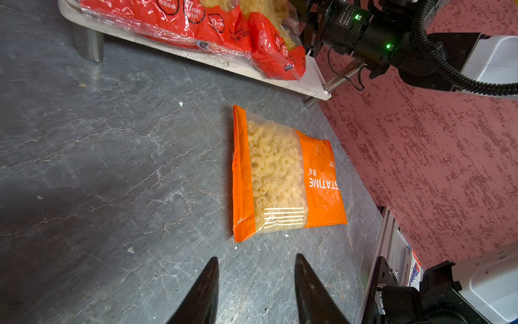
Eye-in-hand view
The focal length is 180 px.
Does the direction the gripper faces take it within 4 centimetres of the orange bag at (286,195)?
=> Nope.
How far forward until the jaws are level with the orange bag at (286,195) (centimetres)? Tell me briefly.
=> Approximately 16.4 centimetres.
